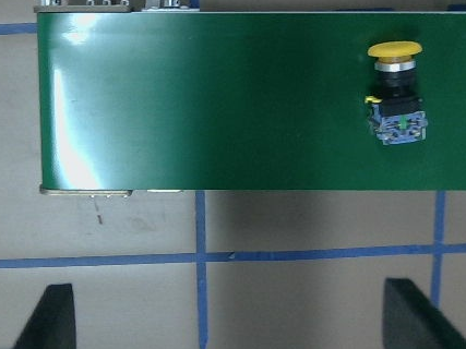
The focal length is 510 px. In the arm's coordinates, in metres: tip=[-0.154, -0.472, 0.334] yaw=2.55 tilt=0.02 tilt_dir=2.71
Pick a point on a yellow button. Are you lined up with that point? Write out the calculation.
Yellow button: pixel (390, 49)
Where the gripper would land: (195, 144)
Gap right in the image ~ 0.156 m
Gap up in the image ~ 0.077 m
Image right, in the arm's axes = (cos(yaw), sin(yaw)) = (cos(2.55), sin(2.55)) = (-0.830, 0.558)
Image up, in the arm's axes = (-sin(yaw), cos(yaw)) = (-0.558, -0.830)
Move = gap right * image right + gap up * image up = 0.156 * (-0.830, 0.558) + 0.077 * (-0.558, -0.830) = (-0.172, 0.023) m
Goal = tip + move = (-0.154, -0.472) + (-0.172, 0.023) = (-0.326, -0.449) m
Length of the move = sqrt((-0.172)**2 + 0.023**2) = 0.174 m
Lined up (within 0.02 m)? 0.174 >= 0.02, so no
